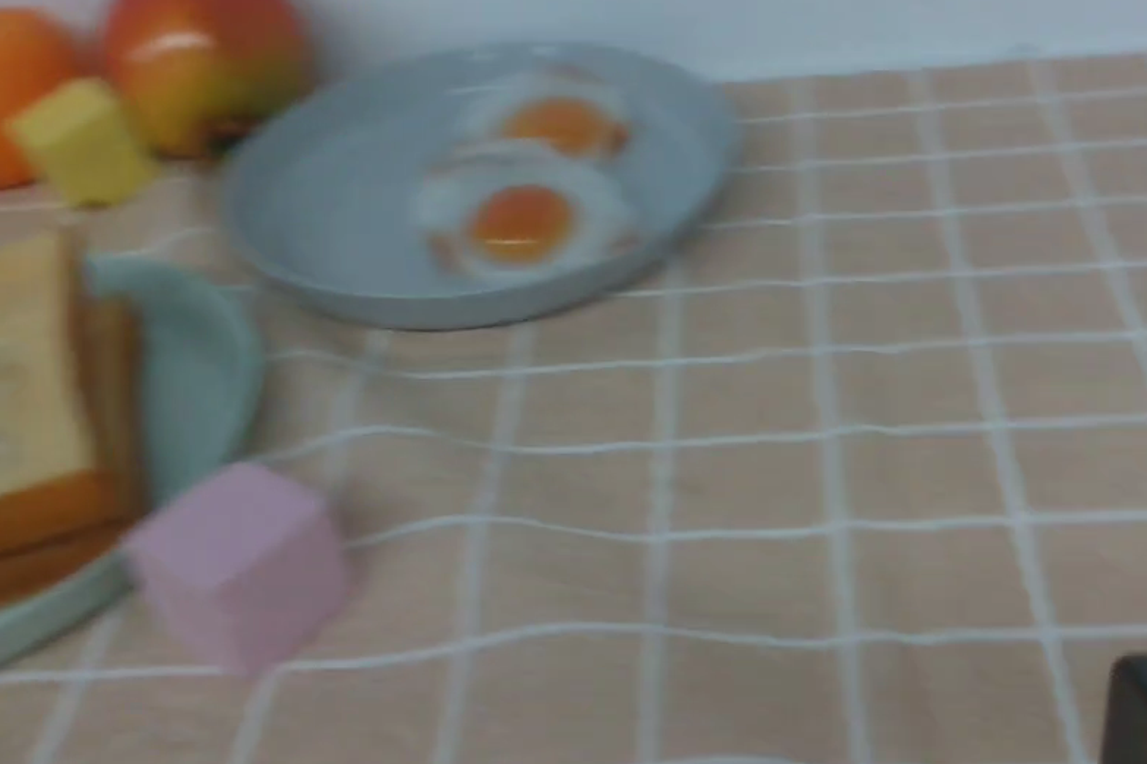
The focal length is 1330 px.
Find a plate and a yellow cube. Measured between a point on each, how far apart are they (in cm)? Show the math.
Plate: pixel (324, 170), depth ≈ 51.7 cm
Yellow cube: pixel (76, 141), depth ≈ 49.7 cm
Offset across the image ≈ 8.7 cm
Depth offset = 51.7 - 49.7 = 2.0 cm
Distance = sqrt(offset across the image^2 + depth offset^2) = sqrt(8.7^2 + 2.0^2) = 8.9 cm
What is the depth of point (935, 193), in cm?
47.6
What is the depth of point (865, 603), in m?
0.331
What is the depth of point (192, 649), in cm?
33.6
